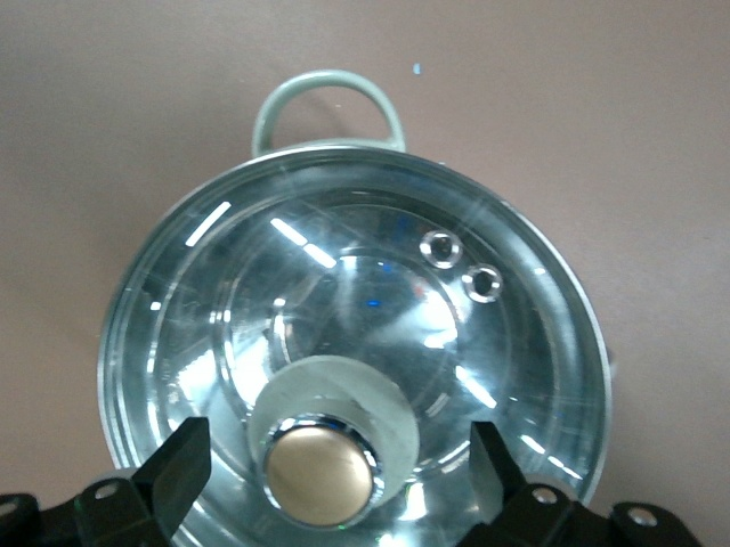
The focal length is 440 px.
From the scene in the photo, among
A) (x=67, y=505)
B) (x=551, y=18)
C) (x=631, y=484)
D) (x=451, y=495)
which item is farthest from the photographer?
(x=631, y=484)

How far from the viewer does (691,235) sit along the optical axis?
0.309 meters

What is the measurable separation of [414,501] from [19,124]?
39.2 centimetres

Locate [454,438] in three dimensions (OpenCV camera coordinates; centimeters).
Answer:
(5.0, 9.2, 25.5)

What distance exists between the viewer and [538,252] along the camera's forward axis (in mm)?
190

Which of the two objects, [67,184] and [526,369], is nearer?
[526,369]

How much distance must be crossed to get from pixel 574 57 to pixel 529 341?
20.6 centimetres

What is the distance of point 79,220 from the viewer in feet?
1.134

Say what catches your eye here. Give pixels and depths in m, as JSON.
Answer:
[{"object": "knob", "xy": [322, 476], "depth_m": 0.144}]

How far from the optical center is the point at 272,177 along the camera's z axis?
195 mm

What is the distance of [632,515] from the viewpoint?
97 mm

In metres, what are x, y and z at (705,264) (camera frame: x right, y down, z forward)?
(0.239, -0.010, 0.311)

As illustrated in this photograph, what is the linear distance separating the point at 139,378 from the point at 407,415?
0.456 ft

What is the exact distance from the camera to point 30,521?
97 millimetres

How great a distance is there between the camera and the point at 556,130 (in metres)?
0.305

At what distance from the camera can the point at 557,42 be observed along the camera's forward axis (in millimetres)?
297

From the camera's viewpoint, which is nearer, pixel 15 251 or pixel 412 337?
pixel 412 337

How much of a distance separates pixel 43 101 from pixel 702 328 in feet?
1.701
